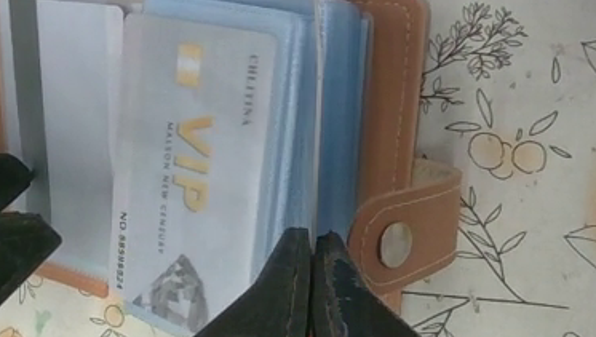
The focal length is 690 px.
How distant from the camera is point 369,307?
9.9 centimetres

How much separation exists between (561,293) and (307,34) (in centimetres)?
8.9

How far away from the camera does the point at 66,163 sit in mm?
227

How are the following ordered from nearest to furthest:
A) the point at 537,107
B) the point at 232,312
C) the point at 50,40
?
the point at 232,312 < the point at 537,107 < the point at 50,40

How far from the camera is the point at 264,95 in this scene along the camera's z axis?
0.558ft

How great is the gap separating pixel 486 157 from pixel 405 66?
0.031 m

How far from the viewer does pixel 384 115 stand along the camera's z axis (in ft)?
0.579

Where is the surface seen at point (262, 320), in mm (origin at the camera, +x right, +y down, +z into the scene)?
(-5, 20, 94)

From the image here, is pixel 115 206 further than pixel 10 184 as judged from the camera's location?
No

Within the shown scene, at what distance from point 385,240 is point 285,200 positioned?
31 mm

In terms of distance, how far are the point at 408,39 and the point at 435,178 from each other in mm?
36

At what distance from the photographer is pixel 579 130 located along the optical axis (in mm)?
162

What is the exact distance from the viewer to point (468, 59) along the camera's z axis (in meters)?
0.172

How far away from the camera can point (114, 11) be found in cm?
20.5

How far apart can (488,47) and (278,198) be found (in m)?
0.064

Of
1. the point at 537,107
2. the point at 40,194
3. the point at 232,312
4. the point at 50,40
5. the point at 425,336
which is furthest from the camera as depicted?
the point at 40,194

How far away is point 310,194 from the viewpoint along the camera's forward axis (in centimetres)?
17.4

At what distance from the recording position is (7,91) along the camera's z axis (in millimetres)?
238

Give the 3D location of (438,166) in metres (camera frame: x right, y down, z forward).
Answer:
(0.036, 0.000, 0.176)

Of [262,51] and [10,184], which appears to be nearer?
[262,51]

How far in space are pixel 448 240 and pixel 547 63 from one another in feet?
0.160

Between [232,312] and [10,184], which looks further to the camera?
[10,184]

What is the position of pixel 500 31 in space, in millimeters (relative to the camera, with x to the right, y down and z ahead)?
(50, -34, 167)
